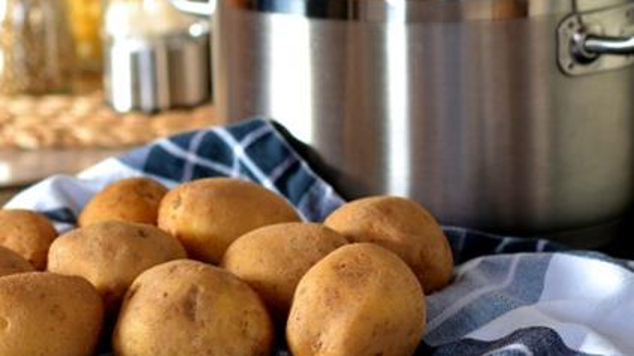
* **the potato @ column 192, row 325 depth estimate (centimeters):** 120
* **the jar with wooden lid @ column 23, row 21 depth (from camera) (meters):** 1.88
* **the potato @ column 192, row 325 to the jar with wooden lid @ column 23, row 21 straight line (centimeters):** 71
